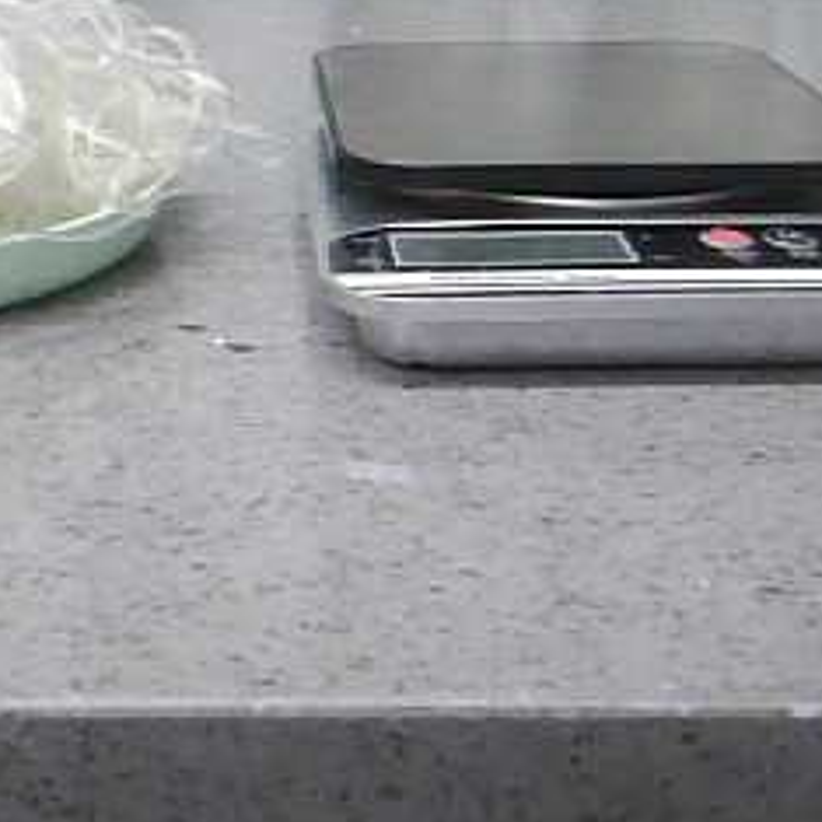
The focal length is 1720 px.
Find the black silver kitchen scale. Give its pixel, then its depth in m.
(498, 204), 0.420 m
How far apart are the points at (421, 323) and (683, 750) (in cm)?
12.9
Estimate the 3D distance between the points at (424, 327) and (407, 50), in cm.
60.4
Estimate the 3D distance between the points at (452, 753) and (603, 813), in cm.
2.6
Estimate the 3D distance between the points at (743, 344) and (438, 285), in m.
0.07
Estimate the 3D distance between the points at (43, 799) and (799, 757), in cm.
11.5
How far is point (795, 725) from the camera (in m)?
0.26
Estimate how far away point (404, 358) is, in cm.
37.4
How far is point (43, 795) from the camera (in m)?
0.26
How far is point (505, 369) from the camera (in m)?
0.38
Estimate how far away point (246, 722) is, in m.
0.26
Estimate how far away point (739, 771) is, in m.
0.26
